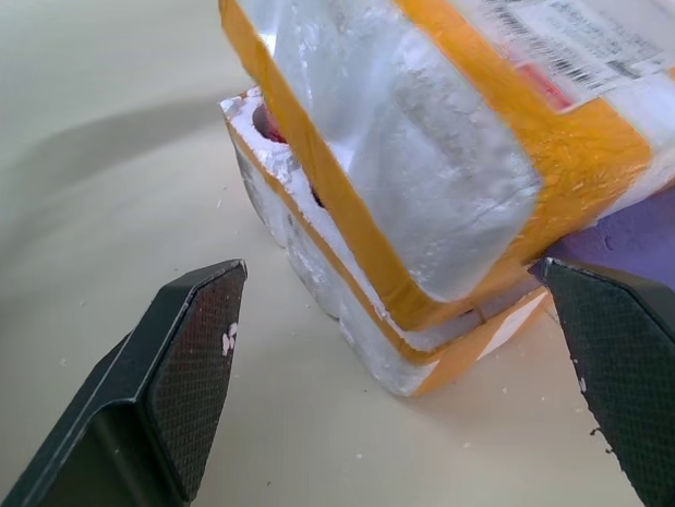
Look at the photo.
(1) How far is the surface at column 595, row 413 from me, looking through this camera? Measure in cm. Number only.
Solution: 8.3
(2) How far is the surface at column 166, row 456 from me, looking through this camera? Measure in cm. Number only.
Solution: 6.2
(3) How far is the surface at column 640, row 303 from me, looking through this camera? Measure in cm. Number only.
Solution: 7.1
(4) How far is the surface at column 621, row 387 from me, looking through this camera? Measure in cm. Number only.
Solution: 7.5
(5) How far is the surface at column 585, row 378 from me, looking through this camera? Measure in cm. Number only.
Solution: 8.7
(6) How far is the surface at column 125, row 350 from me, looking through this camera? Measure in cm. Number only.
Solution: 6.4
